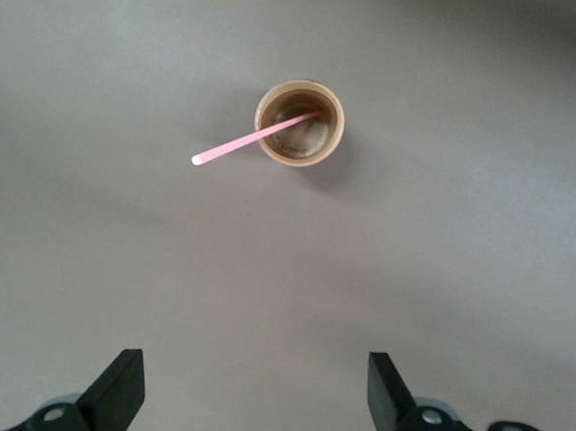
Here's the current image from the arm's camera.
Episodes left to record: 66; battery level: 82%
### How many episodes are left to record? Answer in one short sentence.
There are 66 episodes left to record.

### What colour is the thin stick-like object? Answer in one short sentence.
The thin stick-like object is pink.

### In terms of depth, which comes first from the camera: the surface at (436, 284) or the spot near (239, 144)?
spot near (239, 144)

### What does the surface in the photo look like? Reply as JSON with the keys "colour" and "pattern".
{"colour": "grey", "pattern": "plain"}

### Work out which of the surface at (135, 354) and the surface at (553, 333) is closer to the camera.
surface at (135, 354)

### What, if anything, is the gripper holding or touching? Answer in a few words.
Nothing; it's empty.

